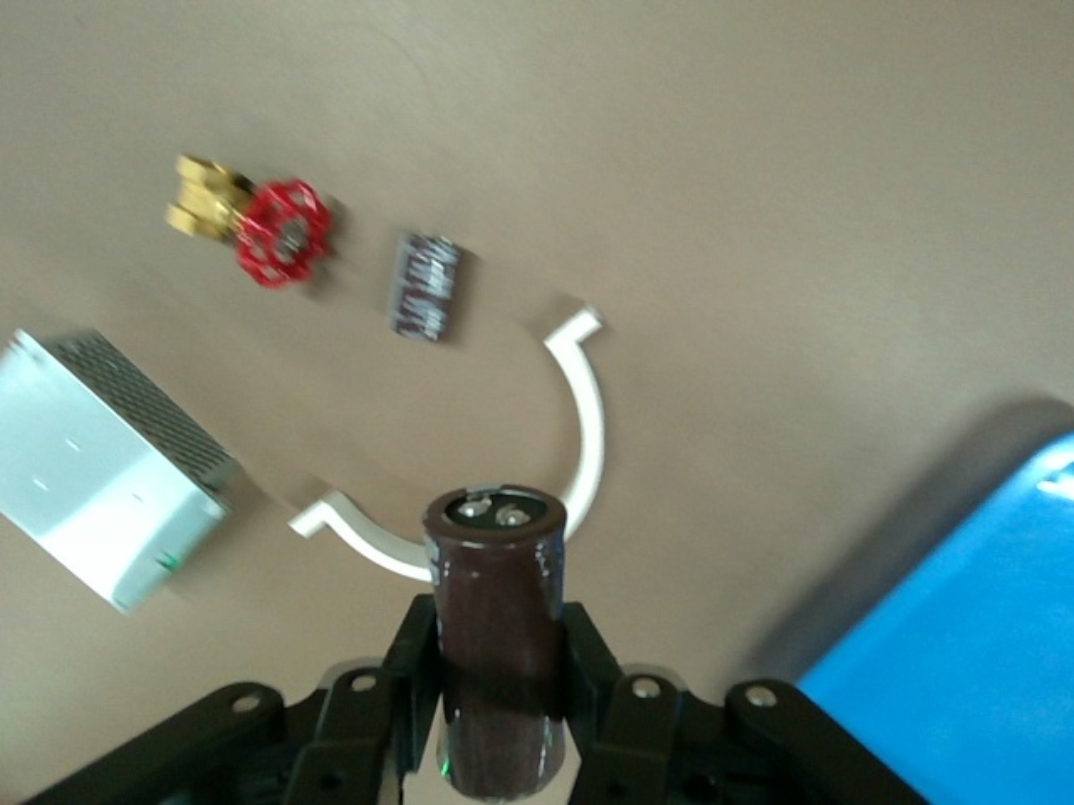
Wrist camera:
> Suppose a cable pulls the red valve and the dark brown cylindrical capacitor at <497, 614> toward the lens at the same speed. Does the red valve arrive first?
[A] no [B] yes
A
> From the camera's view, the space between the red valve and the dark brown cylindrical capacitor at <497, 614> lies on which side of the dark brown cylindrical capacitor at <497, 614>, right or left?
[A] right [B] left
B
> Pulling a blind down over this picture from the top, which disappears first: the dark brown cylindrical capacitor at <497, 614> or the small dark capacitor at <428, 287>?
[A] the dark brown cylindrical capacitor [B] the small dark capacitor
B
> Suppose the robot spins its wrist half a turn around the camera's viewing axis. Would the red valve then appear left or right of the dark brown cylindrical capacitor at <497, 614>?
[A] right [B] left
A
